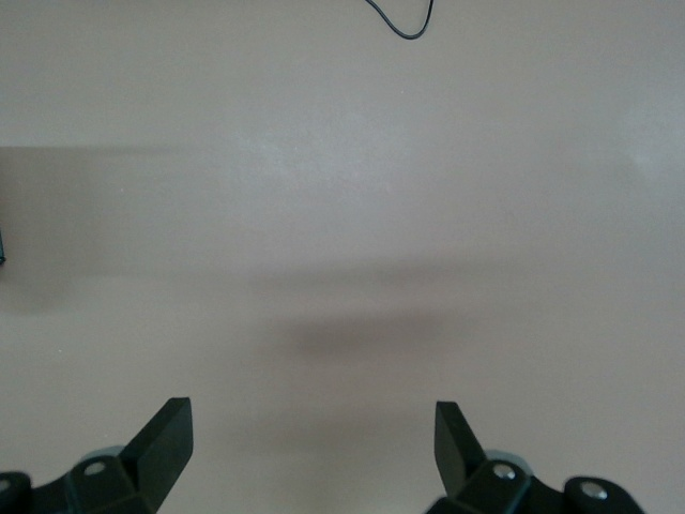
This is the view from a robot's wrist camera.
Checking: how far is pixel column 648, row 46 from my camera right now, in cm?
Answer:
55.0 centimetres
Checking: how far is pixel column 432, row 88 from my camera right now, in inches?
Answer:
21.7 inches
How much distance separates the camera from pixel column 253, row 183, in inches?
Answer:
22.1 inches
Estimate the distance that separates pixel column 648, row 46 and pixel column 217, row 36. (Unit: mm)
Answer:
572 millimetres
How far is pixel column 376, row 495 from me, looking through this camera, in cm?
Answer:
61.3 centimetres
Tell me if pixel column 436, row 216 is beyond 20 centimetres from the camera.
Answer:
yes
